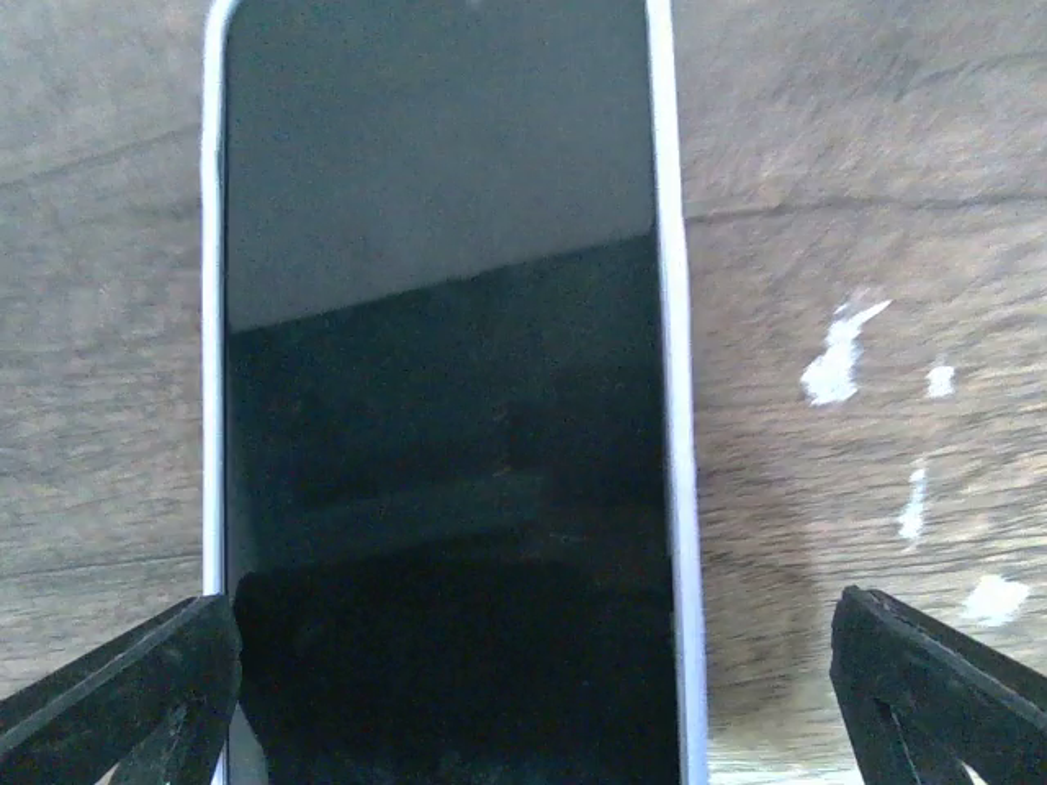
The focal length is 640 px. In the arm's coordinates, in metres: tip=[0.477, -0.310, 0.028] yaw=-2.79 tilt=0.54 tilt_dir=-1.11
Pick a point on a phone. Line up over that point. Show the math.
Phone: at (452, 511)
Spot straight below the gripper: (534, 631)
Offset right in the image: about -0.012 m
Offset up in the image: about 0.018 m
Image right, in the arm's axes = (cos(yaw), sin(yaw)) = (cos(-2.79), sin(-2.79)) = (-0.939, -0.344)
Image up, in the arm's axes = (-sin(yaw), cos(yaw)) = (0.344, -0.939)
Move = offset right * image right + offset up * image up = -0.012 * (-0.939, -0.344) + 0.018 * (0.344, -0.939) = (0.017, -0.013) m
Goal = tip + move = (0.477, -0.310) + (0.017, -0.013) = (0.494, -0.323) m
Distance to move = sqrt(0.017^2 + (-0.013)^2) = 0.021 m
Lined up before the move (within 0.02 m)? 0.021 >= 0.02, so no
